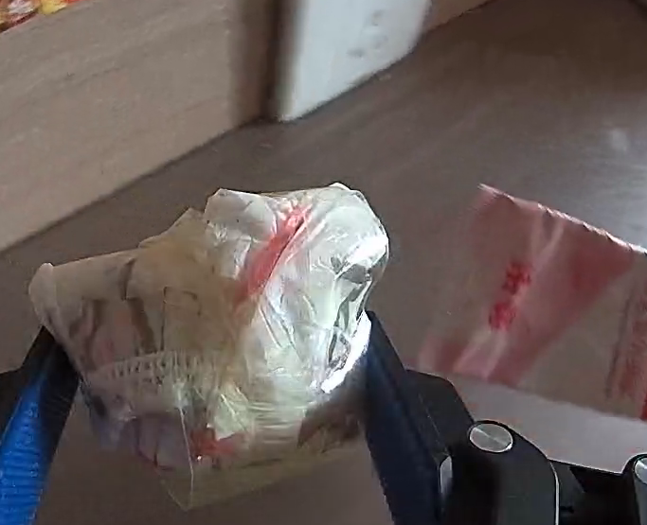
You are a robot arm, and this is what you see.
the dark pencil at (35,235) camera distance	No dark pencil in this image
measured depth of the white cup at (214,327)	White cup not found
